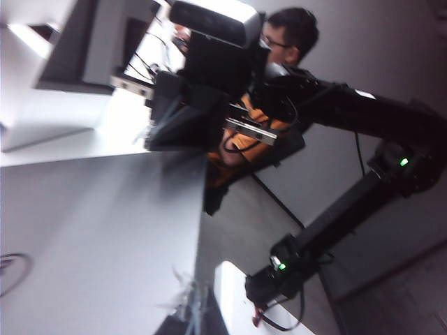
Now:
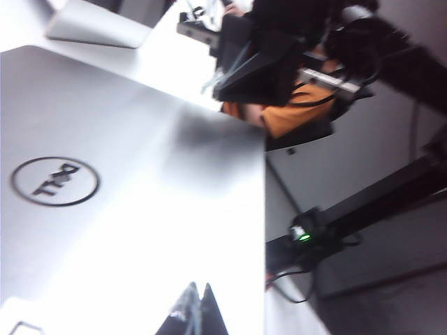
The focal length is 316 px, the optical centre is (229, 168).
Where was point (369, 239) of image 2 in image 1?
[369, 231]
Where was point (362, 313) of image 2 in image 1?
[379, 306]
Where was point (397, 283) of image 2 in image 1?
[406, 268]
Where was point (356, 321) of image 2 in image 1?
[376, 316]
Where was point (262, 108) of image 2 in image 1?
[233, 137]
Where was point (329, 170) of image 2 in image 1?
[315, 174]
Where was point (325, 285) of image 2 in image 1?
[338, 287]
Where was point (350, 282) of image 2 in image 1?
[362, 278]
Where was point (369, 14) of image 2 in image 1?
[284, 71]
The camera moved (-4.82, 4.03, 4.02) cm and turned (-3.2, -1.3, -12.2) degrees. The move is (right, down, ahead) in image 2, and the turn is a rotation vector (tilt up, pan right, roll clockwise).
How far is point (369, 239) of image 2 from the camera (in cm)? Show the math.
In image 1: (369, 231)
Lens distortion: small
Corrected for the turn = (369, 231) rotated by (3.2, 1.3, 12.2) degrees = (361, 242)
Parallax in x = 361 - 369 = -8 px, too small to triangulate
Estimated depth: about 283.2 cm
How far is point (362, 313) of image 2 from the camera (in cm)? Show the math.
In image 1: (379, 306)
Lens distortion: small
Corrected for the turn = (379, 306) rotated by (3.2, 1.3, 12.2) degrees = (354, 315)
Parallax in x = 354 - 362 = -8 px, too small to triangulate
Estimated depth: about 251.0 cm
